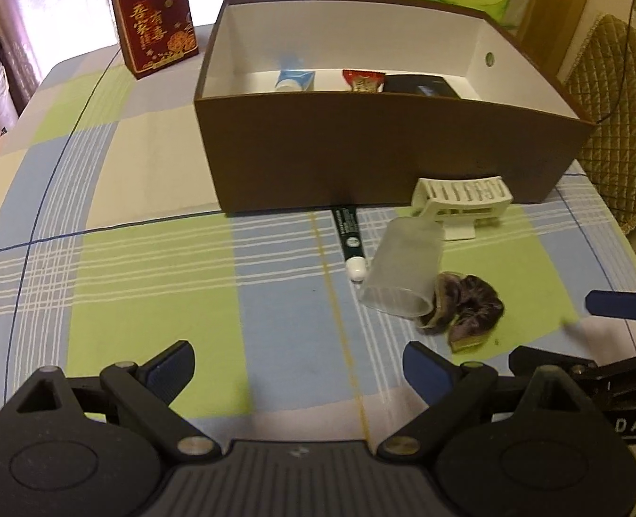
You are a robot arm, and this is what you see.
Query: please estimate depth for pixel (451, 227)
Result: About 11.7 in from the camera.
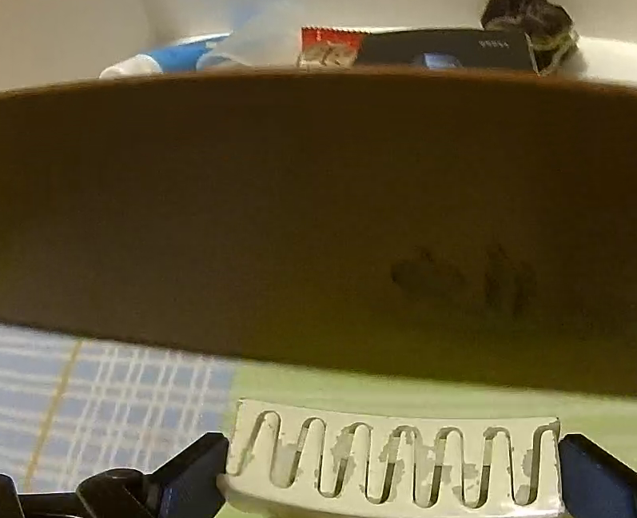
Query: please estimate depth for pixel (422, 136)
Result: About 4.7 in from the camera.
